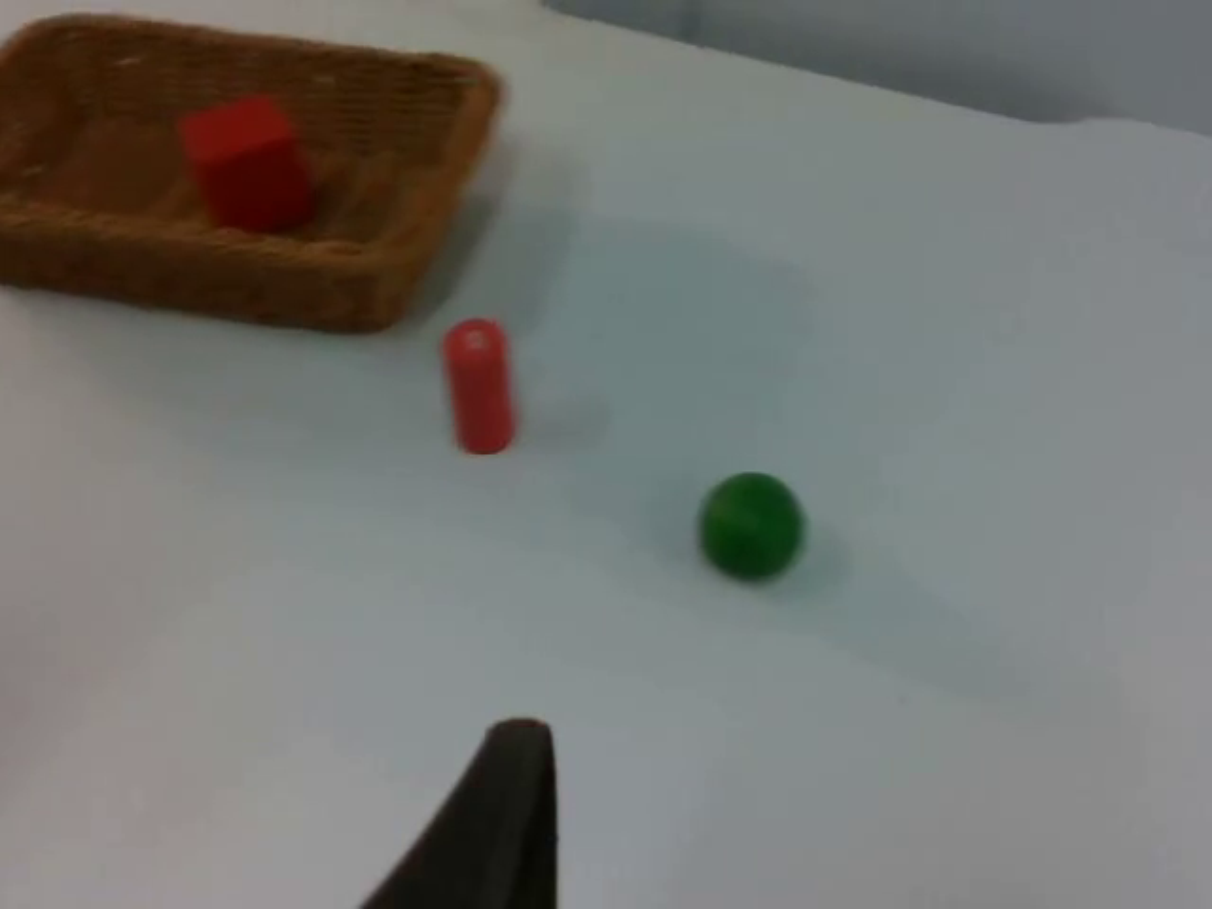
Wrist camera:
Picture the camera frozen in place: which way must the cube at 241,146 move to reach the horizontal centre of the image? right
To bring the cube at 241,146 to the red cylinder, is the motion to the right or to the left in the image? right
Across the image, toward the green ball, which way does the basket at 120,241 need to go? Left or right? right
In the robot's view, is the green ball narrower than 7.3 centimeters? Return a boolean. true
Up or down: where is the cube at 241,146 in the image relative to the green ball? up
